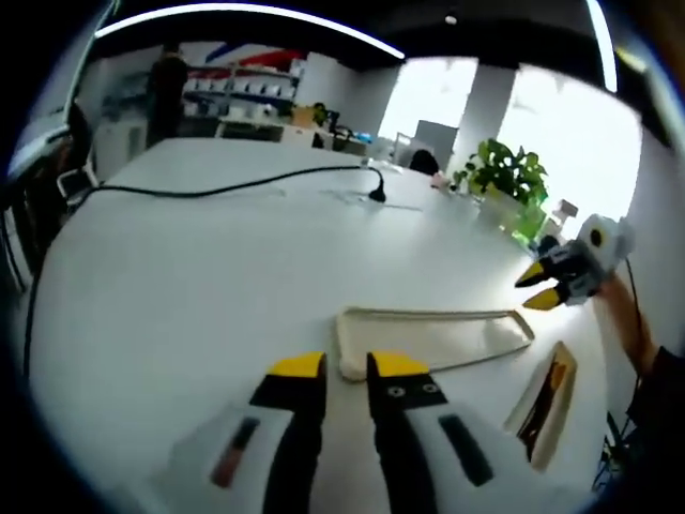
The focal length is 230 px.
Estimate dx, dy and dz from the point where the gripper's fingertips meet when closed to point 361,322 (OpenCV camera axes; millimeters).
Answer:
(11, -1, 32)

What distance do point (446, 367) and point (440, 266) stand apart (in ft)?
0.525

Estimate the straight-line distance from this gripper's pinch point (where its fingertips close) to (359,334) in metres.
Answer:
0.025

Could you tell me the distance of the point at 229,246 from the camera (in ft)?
0.594

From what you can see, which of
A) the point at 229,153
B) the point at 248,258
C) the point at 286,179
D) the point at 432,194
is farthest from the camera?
the point at 432,194

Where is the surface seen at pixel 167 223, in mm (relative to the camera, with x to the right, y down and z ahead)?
(-190, -33, 175)

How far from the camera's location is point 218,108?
10.496 ft

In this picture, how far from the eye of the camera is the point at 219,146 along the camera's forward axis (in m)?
0.523

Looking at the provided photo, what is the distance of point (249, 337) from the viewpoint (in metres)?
0.118

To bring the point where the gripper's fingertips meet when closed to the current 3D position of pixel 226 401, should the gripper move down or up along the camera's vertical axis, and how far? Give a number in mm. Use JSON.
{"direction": "down", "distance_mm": 22}

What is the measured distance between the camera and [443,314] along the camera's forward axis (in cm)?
18.8

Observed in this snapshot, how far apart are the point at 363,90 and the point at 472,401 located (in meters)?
5.380

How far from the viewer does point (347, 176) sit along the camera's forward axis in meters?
0.535

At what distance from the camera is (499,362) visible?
15.2 cm

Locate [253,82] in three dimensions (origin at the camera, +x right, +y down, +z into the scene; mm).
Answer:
(-1939, -3454, 3208)

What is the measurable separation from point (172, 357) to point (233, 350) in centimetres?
3.9

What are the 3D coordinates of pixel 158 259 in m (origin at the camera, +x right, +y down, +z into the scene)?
(-0.158, 0.004, 0.135)

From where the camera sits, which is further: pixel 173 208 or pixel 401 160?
pixel 401 160

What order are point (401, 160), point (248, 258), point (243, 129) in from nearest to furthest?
point (248, 258)
point (401, 160)
point (243, 129)

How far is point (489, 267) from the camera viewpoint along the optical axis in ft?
1.093

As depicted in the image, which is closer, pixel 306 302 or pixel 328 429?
pixel 328 429

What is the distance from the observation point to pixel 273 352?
0.380ft

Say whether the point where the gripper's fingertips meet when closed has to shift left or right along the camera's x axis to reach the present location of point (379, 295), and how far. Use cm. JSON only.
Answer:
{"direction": "right", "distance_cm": 2.9}

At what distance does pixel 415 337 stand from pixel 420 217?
0.315 metres

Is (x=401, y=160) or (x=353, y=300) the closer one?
(x=353, y=300)

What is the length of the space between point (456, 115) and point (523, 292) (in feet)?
10.355

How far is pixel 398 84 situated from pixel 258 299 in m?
4.486
